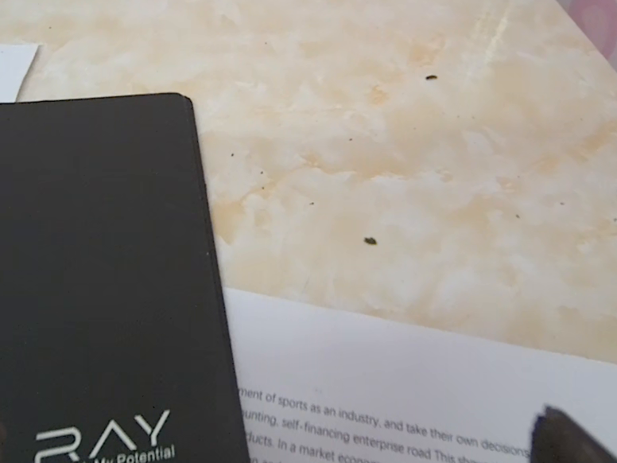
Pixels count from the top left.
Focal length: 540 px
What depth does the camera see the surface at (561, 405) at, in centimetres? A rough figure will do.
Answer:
Approximately 21 cm
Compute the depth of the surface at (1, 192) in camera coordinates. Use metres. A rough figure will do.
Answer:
Approximately 0.22 m
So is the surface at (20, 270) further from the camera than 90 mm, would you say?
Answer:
Yes
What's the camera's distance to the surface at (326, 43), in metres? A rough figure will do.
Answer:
Approximately 0.31 m
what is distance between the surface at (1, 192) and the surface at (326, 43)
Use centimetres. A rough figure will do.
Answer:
Approximately 19 cm
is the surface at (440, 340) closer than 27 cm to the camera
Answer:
Yes
